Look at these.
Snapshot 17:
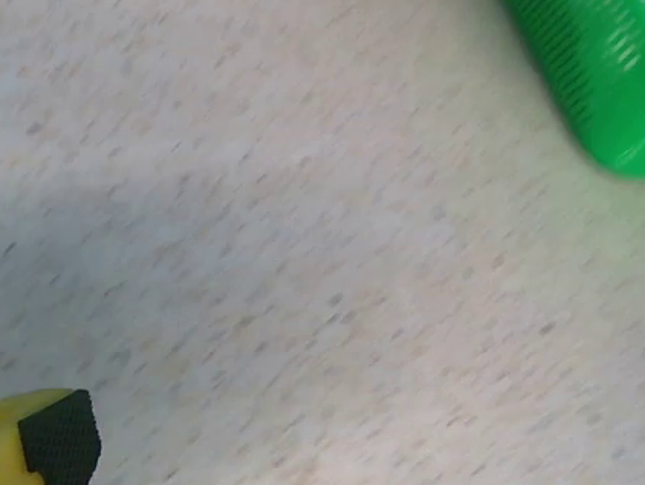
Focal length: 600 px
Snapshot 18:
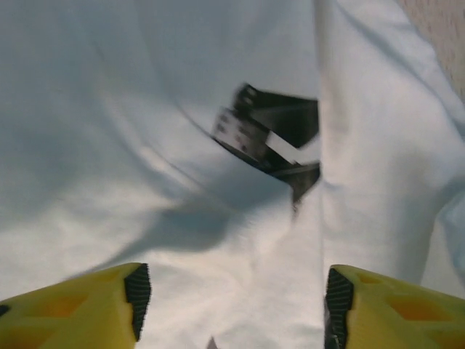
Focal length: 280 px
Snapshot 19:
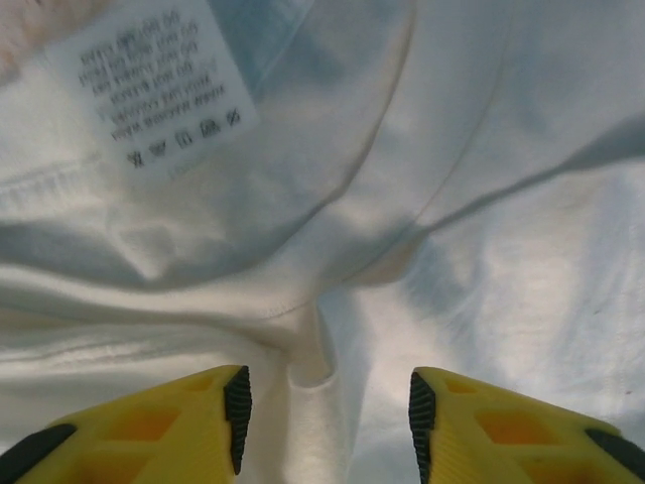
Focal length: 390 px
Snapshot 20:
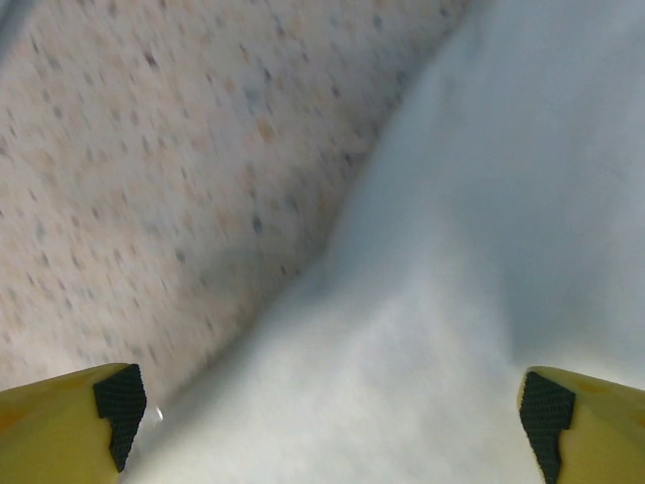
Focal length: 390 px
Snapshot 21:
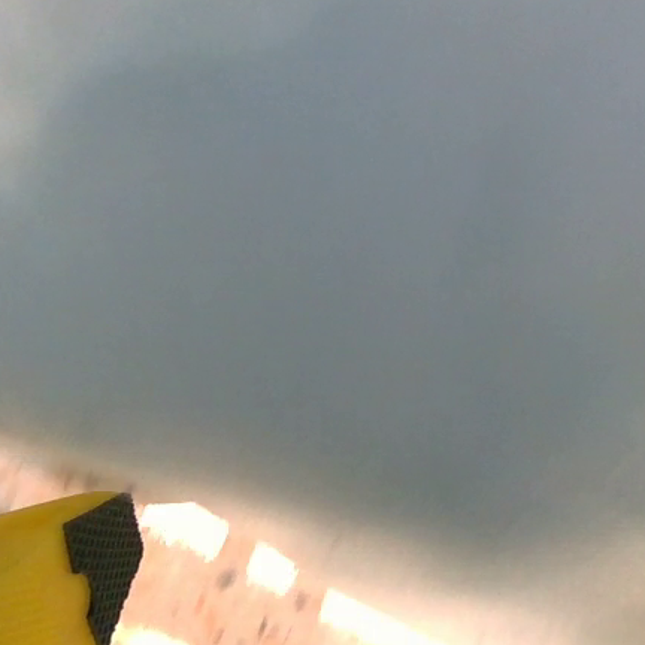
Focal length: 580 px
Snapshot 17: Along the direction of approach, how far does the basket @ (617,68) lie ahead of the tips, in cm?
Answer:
The basket @ (617,68): 26.5 cm.
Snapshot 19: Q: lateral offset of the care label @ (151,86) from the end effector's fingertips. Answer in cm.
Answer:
Maybe 3.9 cm left.
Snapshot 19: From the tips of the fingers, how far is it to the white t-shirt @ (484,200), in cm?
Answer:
6.6 cm.
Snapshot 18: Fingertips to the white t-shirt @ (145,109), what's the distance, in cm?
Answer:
8.4 cm in a straight line.
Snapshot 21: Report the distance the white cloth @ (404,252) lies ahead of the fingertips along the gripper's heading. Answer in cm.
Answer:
1.5 cm.
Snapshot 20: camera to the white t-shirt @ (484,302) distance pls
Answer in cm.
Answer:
It's about 12.2 cm away.
